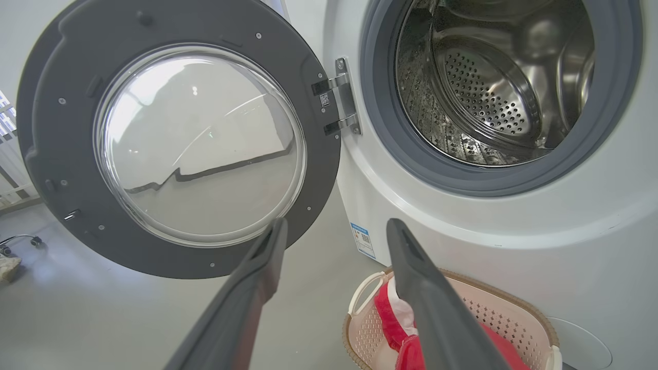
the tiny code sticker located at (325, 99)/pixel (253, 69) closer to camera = pixel (253, 69)
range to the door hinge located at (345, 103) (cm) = 44.0
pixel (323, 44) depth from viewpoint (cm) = 40.4
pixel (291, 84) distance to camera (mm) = 381
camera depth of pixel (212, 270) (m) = 0.412
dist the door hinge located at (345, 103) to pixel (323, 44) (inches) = 3.9
